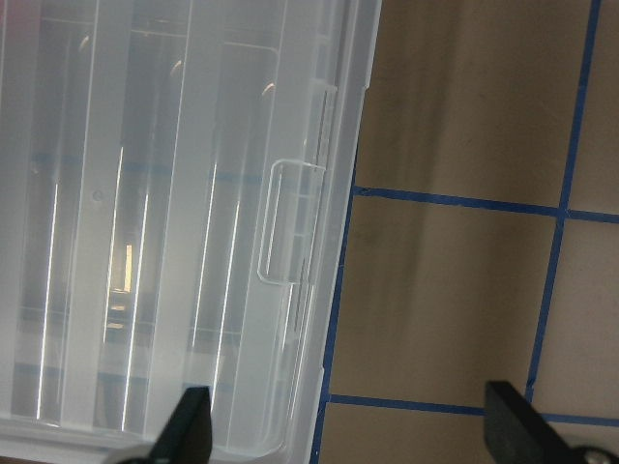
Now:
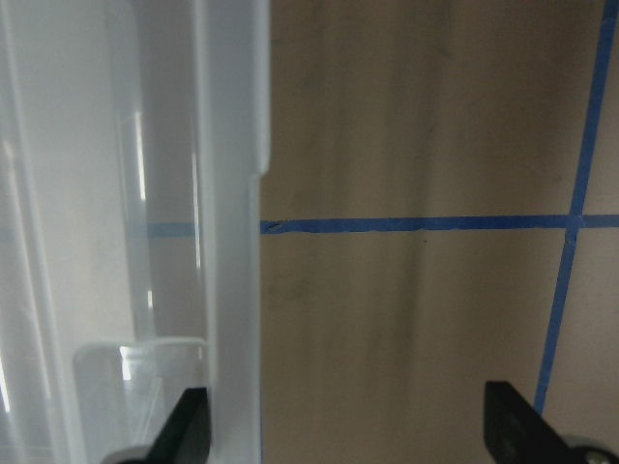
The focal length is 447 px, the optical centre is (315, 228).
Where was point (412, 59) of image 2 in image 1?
[460, 96]
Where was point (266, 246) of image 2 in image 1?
[357, 203]
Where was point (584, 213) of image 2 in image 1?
[569, 208]
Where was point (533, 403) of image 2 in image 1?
[532, 350]
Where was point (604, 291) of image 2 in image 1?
[584, 267]
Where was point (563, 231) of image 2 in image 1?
[554, 219]
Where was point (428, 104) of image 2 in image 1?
[469, 124]
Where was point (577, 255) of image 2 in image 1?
[564, 237]
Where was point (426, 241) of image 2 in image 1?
[461, 213]
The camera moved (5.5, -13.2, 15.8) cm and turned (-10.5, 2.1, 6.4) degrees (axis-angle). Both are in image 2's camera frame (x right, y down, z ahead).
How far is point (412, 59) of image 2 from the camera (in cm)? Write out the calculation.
Match in image 1: (460, 96)
Lens distortion: small
Without the rotation = (460, 96) rotated by (10.5, -2.1, -6.4) degrees = (431, -13)
Shift in y = -13 - 59 = -72 px
Pixels from centre = -13 - 228 = -241 px
Depth = (focal length * move down - pixels from centre * move ahead) / shift = (447 * (-13.2) - (-241) * 15.8) / (-72) = (-5900.4 - (-3807.8)) / (-72) = -2092.6 / (-72) = 29.1 cm
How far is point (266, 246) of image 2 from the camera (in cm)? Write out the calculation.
Match in image 1: (357, 203)
Lens distortion: small
Without the rotation = (357, 203) rotated by (10.5, -2.1, -6.4) degrees = (334, 116)
Shift in y = 116 - 246 = -130 px
Pixels from centre = 116 - 228 = -112 px
Depth = (focal length * move down - pixels from centre * move ahead) / shift = (447 * (-13.2) - (-112) * 15.8) / (-130) = (-5900.4 - (-1769.6)) / (-130) = -4130.8 / (-130) = 31.8 cm
